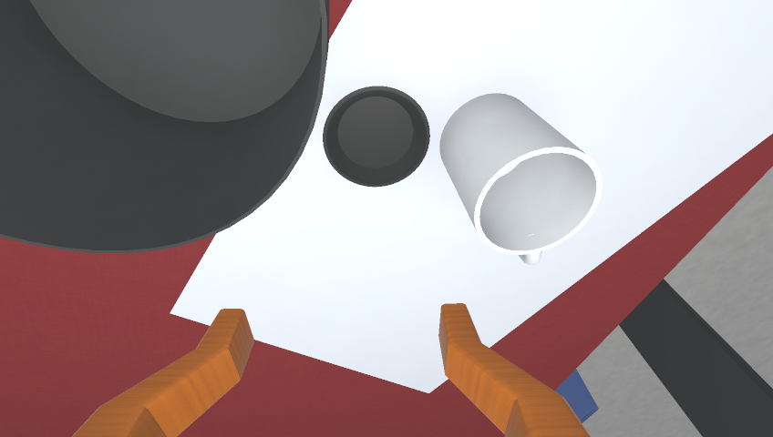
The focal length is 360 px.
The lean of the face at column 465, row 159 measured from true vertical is 0°.
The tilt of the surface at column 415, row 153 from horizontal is 55°.
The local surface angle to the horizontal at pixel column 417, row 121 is 54°.
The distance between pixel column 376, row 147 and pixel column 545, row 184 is 4.5 in.
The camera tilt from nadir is 36°.
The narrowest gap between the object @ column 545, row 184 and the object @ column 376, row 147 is 0.4 in.
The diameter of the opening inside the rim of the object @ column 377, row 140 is 2.6 in.
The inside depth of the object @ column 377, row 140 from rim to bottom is 0.4 in.
